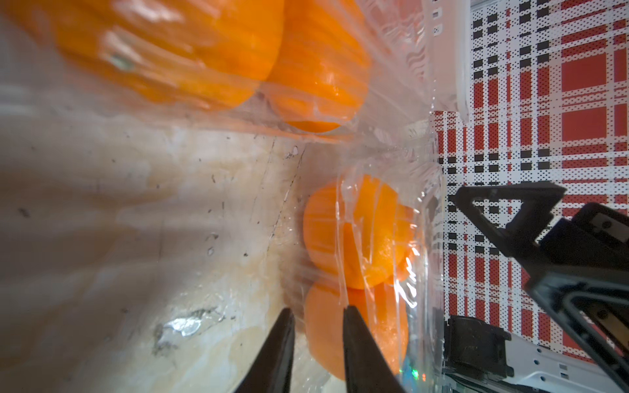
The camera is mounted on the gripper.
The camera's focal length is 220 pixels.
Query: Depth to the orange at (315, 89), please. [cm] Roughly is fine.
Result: ~11 centimetres
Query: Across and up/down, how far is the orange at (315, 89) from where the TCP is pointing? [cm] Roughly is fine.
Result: 0 centimetres to the left, then 8 centimetres up
